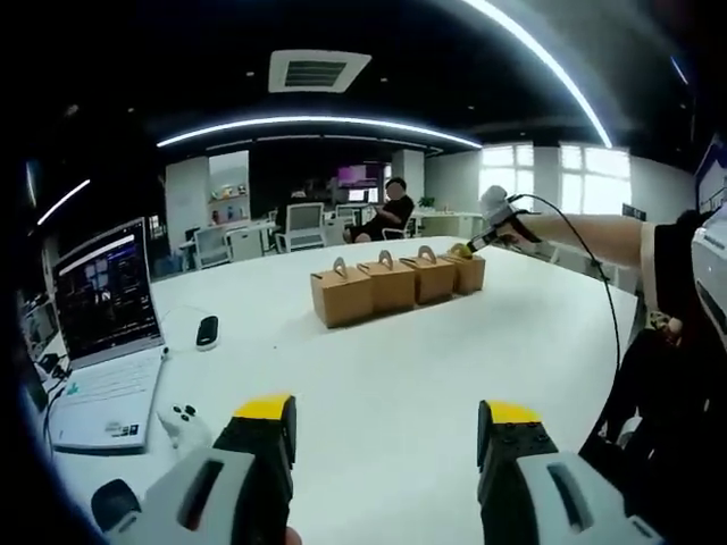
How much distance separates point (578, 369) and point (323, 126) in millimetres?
5262

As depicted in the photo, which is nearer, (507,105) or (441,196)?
(507,105)

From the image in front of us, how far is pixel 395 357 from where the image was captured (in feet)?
1.15

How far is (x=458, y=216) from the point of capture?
4.10m

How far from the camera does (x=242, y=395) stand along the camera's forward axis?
0.26 metres

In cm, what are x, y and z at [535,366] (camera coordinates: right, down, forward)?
(23.8, 11.4, 30.3)

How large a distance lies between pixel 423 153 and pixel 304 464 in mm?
7118

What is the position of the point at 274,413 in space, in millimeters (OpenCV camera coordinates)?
(-45, 51, 85)

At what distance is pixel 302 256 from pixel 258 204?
175.53 inches

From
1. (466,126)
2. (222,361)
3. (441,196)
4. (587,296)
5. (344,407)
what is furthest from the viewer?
(441,196)

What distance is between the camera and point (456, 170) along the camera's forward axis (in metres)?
5.48

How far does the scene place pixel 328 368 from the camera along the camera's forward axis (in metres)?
0.33

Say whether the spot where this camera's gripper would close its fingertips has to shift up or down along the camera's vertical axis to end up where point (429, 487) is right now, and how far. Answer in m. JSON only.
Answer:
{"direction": "down", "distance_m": 0.125}

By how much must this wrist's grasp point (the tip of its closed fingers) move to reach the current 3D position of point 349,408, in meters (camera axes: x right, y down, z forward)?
(-0.035, 0.086, 0.134)

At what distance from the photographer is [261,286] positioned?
25.53 inches

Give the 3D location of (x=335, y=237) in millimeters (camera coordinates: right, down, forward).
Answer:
(-617, -734, 3154)

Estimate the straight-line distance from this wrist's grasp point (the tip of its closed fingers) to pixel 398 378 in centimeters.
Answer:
19.6

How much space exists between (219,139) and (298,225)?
3226 mm

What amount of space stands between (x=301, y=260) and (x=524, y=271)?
2.812ft

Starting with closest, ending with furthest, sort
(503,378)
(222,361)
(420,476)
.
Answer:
(420,476) < (503,378) < (222,361)

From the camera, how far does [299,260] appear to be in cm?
93.2

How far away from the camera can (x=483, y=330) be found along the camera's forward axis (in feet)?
1.35

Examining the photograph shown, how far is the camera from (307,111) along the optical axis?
276.7cm

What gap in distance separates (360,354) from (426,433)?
169 millimetres

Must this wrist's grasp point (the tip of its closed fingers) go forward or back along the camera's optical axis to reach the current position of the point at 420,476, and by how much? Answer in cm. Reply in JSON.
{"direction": "forward", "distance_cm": 4.8}

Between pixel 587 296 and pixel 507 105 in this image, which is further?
pixel 507 105

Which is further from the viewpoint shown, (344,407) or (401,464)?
(344,407)
